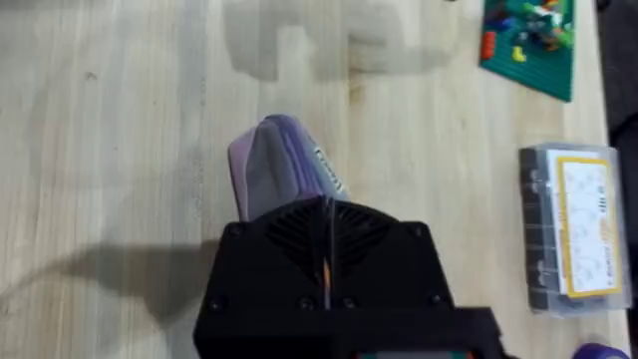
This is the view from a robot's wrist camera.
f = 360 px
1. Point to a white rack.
Can't see any white rack.
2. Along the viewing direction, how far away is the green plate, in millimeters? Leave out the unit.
474
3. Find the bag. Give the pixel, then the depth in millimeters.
279,171, 248 mm
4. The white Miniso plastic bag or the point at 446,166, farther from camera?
Not in this picture.
